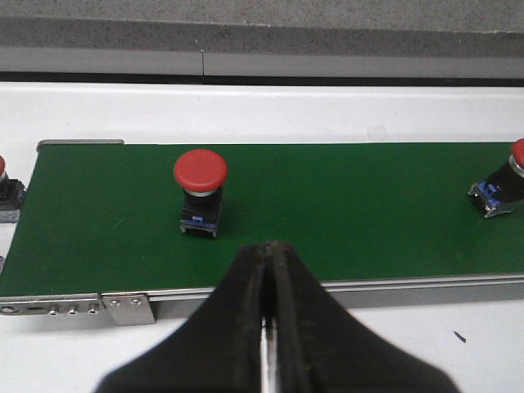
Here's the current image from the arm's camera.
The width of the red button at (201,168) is 3.8 centimetres.
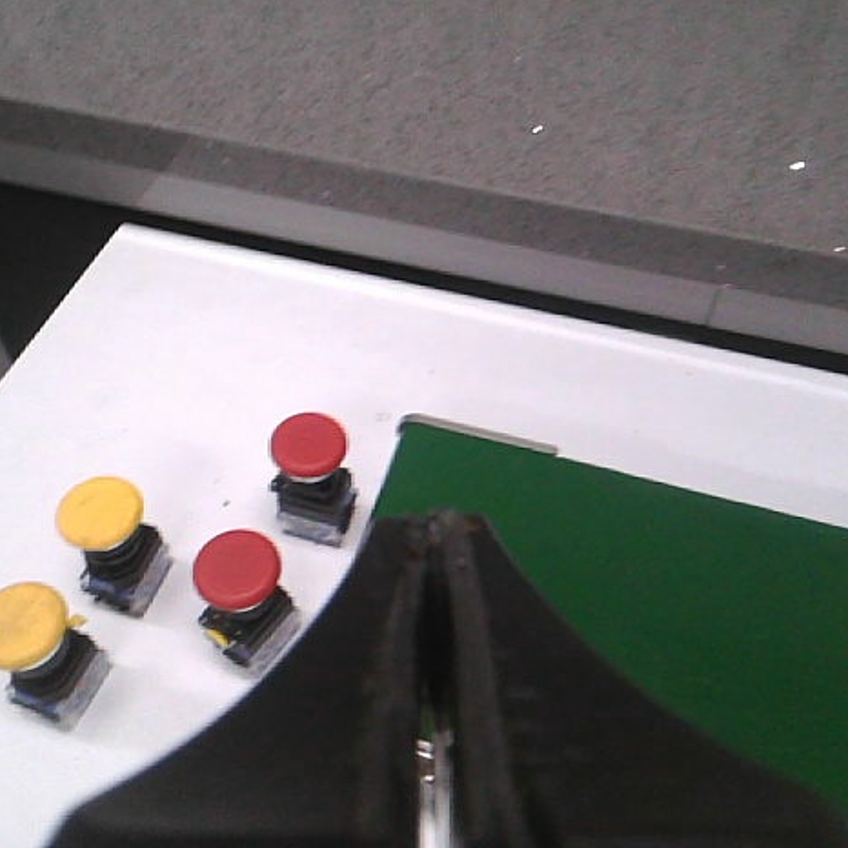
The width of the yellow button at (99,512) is 3.7 centimetres.
